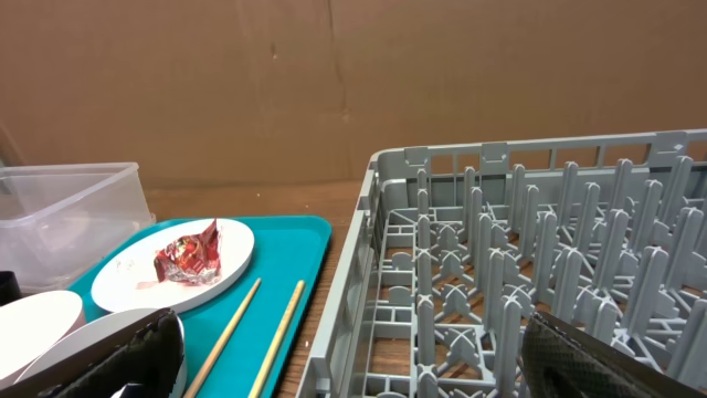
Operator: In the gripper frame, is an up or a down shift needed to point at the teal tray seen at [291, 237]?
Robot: down
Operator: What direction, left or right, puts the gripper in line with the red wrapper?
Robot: left
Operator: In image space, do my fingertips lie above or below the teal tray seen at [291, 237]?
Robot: below
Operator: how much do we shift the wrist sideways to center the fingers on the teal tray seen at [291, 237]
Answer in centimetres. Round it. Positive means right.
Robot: -8
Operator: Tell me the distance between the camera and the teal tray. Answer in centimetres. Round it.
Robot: 49
